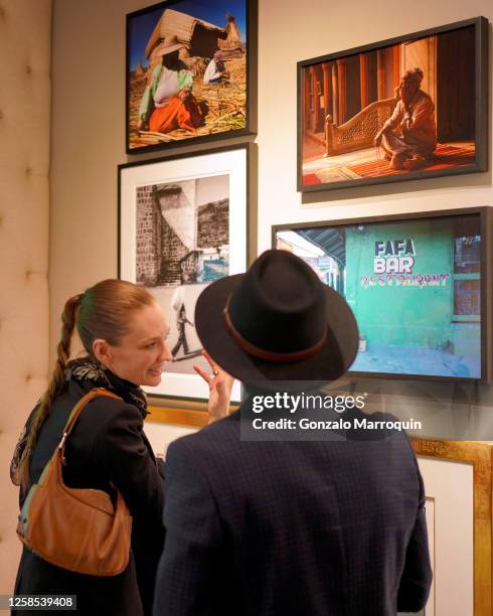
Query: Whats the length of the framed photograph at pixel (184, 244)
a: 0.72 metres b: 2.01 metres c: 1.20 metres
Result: a
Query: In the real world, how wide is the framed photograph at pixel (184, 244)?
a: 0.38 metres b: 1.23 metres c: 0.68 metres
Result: a
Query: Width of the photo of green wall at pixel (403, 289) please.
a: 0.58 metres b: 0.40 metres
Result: a
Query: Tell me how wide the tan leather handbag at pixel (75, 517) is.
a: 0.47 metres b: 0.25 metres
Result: b
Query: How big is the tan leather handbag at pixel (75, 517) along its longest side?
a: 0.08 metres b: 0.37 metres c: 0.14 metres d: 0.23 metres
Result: b
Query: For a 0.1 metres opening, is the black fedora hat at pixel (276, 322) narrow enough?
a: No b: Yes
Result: a
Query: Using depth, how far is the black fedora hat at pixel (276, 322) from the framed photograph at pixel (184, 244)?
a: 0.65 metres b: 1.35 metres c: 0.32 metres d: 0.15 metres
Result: b
